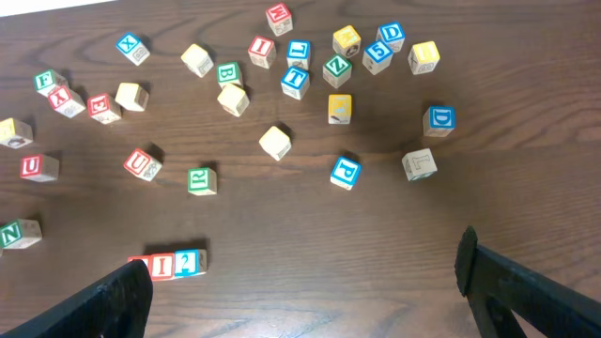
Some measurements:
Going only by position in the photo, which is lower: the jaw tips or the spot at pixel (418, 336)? The spot at pixel (418, 336).
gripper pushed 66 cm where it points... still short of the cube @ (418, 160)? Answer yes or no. No.
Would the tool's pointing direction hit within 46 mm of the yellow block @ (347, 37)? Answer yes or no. No.
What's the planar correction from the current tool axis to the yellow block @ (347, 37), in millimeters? Right by 69 mm, then up by 61 mm.
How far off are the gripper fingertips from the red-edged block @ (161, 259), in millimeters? 334 mm.
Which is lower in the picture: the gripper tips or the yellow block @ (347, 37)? The gripper tips.
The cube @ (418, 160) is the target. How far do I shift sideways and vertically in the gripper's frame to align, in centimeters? Right by 14.8 cm, then down by 7.7 cm.
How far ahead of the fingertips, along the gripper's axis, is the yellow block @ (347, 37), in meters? 0.403 m.
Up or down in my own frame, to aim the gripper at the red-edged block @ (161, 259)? Down.
